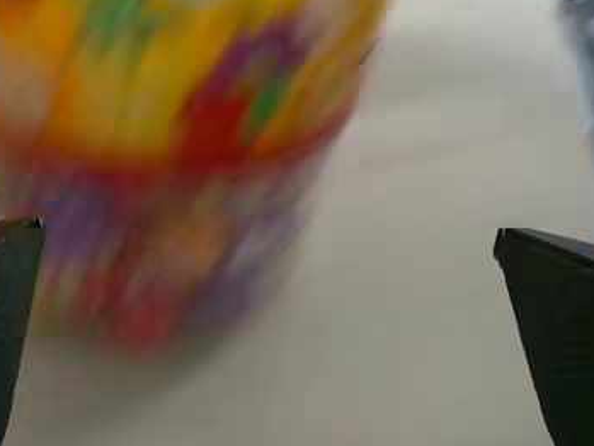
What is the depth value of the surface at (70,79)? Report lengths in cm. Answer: around 13.0 centimetres
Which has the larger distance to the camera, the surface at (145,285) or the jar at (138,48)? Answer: the surface at (145,285)
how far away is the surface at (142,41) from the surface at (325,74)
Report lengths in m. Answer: around 0.043 metres
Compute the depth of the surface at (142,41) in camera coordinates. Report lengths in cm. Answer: around 12.6 centimetres
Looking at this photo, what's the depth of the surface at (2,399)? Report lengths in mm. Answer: around 80 millimetres
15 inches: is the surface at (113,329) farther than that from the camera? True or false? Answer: false
